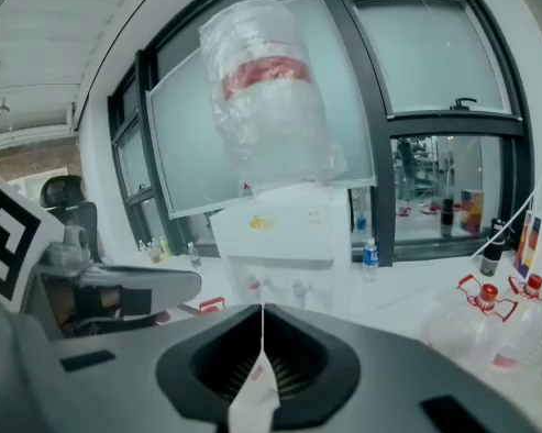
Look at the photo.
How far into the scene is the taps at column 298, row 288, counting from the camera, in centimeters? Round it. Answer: 30 cm
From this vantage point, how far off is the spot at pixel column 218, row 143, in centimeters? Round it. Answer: 101 cm
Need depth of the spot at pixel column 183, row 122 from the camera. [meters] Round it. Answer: 1.08 m
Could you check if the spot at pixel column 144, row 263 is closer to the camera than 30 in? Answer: nope
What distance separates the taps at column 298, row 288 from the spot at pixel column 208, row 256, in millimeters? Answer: 1154 mm
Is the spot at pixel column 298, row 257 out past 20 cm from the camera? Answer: yep
